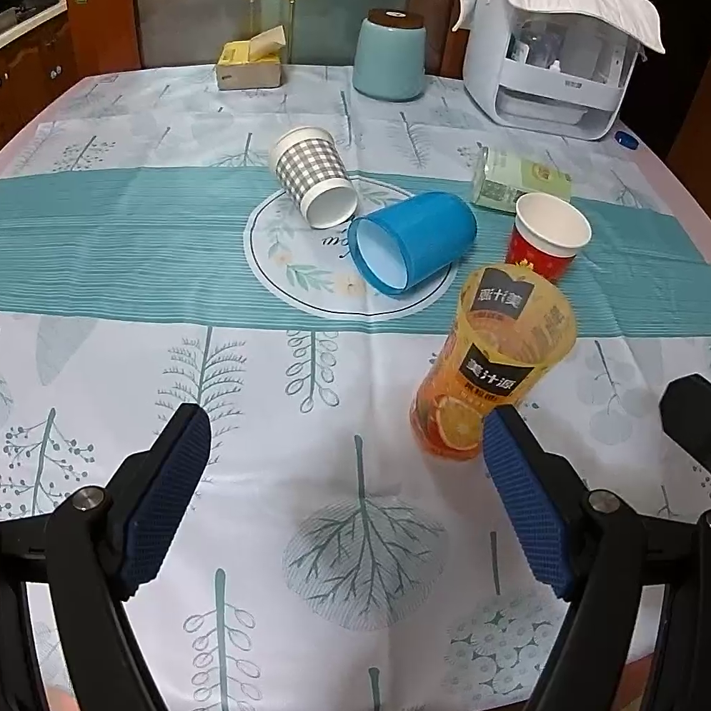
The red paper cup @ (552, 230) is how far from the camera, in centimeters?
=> 34.2 centimeters
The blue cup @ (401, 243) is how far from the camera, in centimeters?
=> 32.8 centimeters
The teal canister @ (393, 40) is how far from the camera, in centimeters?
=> 55.8 centimeters
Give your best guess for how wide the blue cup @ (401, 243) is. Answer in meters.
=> 0.065 meters
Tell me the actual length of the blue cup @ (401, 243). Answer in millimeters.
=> 113 millimeters
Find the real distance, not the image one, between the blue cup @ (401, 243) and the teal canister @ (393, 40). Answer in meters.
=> 0.405 meters
